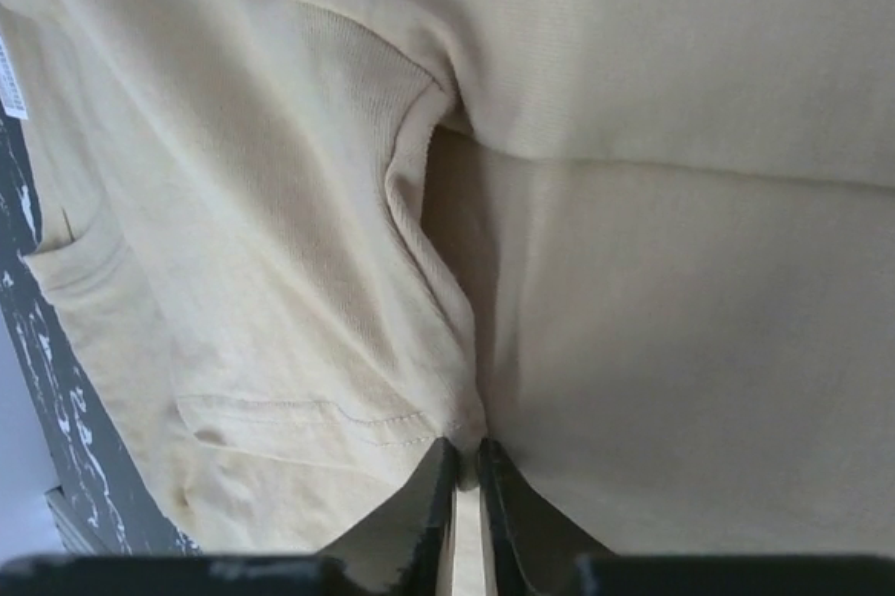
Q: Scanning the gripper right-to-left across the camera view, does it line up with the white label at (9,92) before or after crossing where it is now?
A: After
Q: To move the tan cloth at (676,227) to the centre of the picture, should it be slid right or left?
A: Left
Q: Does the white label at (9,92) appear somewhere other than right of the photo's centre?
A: Yes
